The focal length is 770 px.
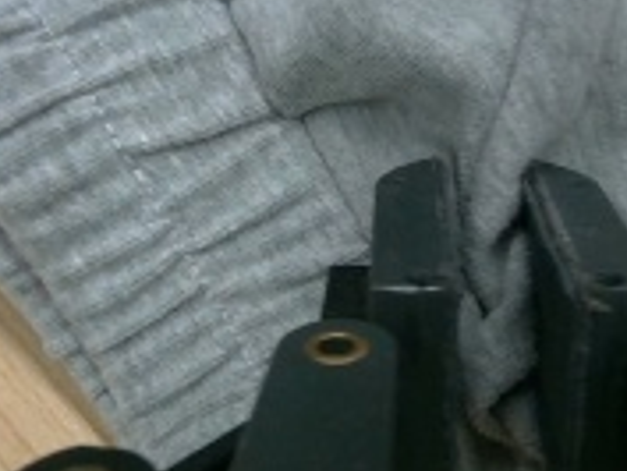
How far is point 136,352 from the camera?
0.107 meters

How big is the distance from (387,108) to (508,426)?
0.176ft

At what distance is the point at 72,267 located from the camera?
0.365 feet

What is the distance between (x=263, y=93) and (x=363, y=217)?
0.030 metres

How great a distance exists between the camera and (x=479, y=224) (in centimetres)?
10.0

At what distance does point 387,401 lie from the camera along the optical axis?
62mm

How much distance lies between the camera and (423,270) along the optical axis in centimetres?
7.7

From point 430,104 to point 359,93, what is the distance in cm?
1.2

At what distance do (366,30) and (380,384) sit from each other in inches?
2.74

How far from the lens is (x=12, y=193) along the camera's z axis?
0.370 feet

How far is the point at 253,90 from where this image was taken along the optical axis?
0.129 meters

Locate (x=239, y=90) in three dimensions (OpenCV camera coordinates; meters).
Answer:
(-0.012, -0.024, 0.128)

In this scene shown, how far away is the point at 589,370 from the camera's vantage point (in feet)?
0.241

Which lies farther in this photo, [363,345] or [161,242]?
[161,242]

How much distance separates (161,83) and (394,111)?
1.49 inches

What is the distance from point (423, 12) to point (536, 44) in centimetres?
1.9

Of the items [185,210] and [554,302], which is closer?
[554,302]

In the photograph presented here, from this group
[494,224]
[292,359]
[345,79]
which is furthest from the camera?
[345,79]

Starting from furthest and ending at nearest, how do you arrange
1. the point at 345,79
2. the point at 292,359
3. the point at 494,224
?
the point at 345,79 → the point at 494,224 → the point at 292,359

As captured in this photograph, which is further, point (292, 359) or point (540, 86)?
point (540, 86)

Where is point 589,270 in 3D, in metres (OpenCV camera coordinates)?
(0.028, 0.004, 0.076)

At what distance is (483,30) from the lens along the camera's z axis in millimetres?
115

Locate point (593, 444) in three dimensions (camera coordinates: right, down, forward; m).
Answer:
(0.028, 0.021, 0.075)
